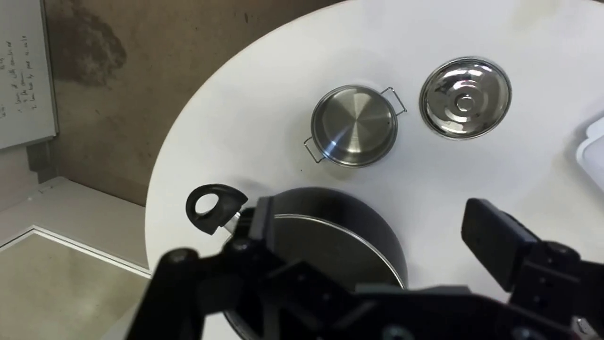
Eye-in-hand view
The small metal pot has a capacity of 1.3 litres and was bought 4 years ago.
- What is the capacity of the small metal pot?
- 1.3 litres
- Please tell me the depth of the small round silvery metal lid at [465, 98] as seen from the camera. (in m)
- 0.396 meters.
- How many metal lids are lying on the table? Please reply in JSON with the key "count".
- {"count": 1}
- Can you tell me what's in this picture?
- A robot's black gripper is over a round white table holding a large dark pot with a black handle, a small shiny metal pot and a round metal lid.
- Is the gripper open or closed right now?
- It's open.
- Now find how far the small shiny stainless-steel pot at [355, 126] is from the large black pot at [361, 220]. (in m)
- 0.118 meters.
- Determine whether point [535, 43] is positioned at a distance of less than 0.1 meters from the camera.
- No.
